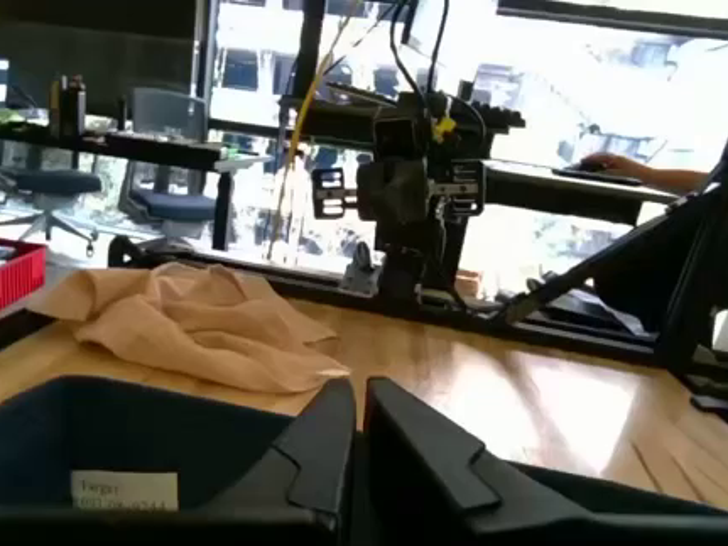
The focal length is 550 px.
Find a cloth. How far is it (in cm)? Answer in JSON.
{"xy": [196, 322], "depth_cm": 55.9}
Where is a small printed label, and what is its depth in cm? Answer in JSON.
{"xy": [125, 491], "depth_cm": 23.7}
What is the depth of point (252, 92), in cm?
291.9
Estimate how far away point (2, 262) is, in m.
2.582
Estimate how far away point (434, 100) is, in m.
0.641
